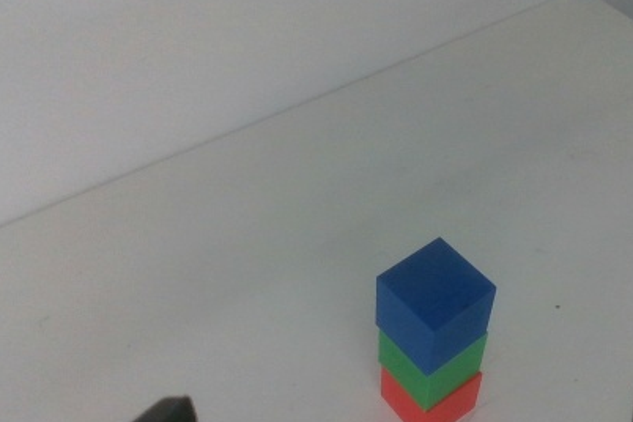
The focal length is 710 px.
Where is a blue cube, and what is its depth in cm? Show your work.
Position in the image: (433, 290)
Edges: (396, 265), (472, 343)
Span in the image = sqrt((472 - 396)^2 + (343 - 265)^2) = 109 px
True span: about 6.8 cm
Distance from the camera = focal length * true span / span in the image = 710 * 6.8 / 109 = 44.3 cm
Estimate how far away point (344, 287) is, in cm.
61.1
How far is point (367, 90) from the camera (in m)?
0.788
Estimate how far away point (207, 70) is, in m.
0.644
